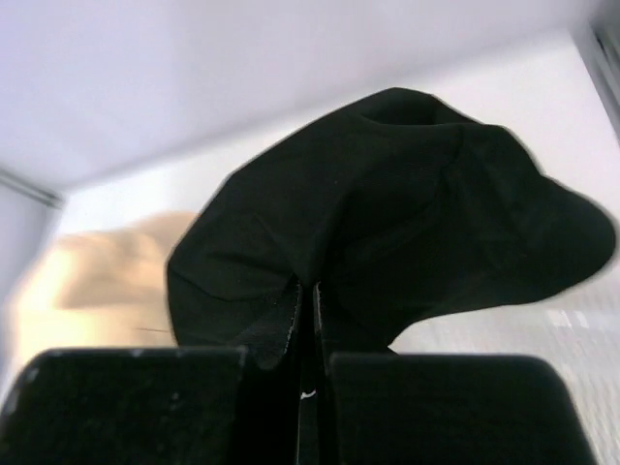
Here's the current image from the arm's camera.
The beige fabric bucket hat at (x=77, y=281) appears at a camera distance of 34 cm.
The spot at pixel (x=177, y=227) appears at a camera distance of 44 cm.
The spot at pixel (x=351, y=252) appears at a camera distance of 16 cm.
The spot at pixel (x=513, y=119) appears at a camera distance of 55 cm.
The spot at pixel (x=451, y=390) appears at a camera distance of 3 cm.
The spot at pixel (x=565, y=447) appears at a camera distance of 3 cm.
